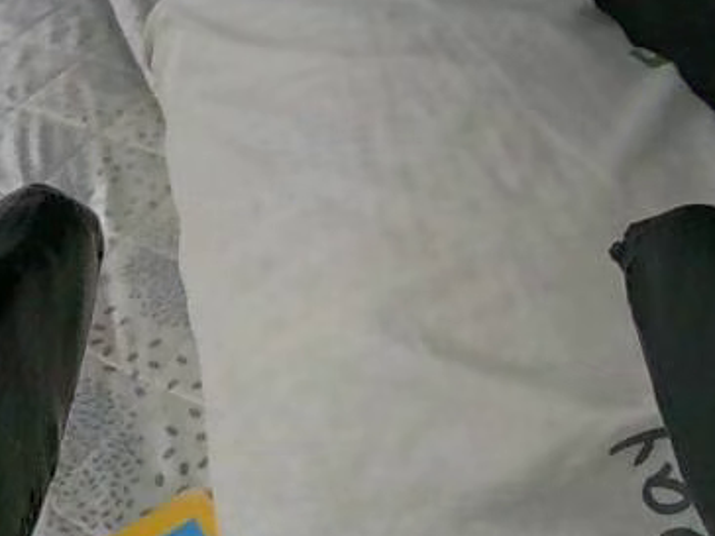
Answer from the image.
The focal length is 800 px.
Operator: Figure out whether the spot at pixel (466,55) or the spot at pixel (556,268) is nearer the camera.
Robot: the spot at pixel (556,268)
Operator: Taking the spot at pixel (704,495) as the closer one, how much farther is the spot at pixel (439,160)?
Robot: ~31.5 centimetres
Operator: Please estimate how far the spot at pixel (439,160) lies from the spot at pixel (466,55).
Robot: ~8.3 centimetres
Operator: what is distance of the spot at pixel (380,381) to the camera
Robot: ~35.6 centimetres
